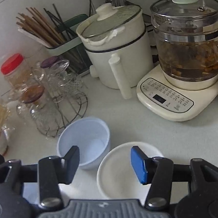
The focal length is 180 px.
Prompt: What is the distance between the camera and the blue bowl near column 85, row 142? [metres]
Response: The z-distance from the camera to the blue bowl near column 85, row 142 is 0.411 metres.

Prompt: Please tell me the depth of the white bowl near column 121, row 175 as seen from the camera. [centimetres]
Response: Looking through the camera, the white bowl near column 121, row 175 is about 32.0 centimetres away.

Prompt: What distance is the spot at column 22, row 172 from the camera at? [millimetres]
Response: Along the camera's viewing axis, the spot at column 22, row 172 is 81 millimetres out.

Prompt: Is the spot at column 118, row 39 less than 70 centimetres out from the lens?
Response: yes

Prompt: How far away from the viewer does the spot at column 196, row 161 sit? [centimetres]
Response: The camera is separated from the spot at column 196, row 161 by 8.5 centimetres.

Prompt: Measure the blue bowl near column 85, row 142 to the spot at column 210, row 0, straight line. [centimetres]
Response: distance from the blue bowl near column 85, row 142 to the spot at column 210, row 0 is roughly 41.0 centimetres

